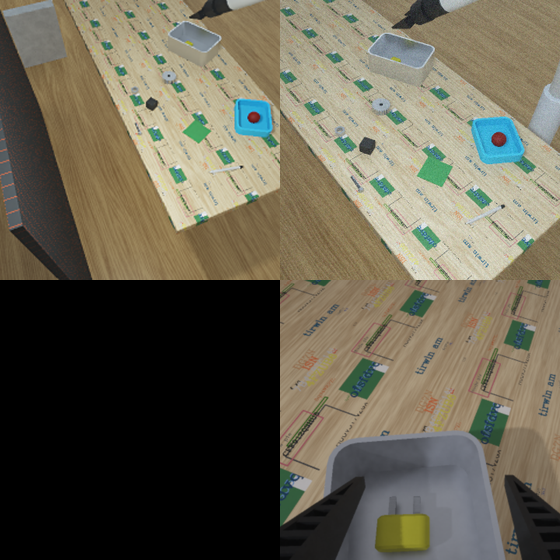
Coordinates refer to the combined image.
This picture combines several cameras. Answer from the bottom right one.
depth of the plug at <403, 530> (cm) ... 25
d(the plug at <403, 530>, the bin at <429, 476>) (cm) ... 6
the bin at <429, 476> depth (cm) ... 29
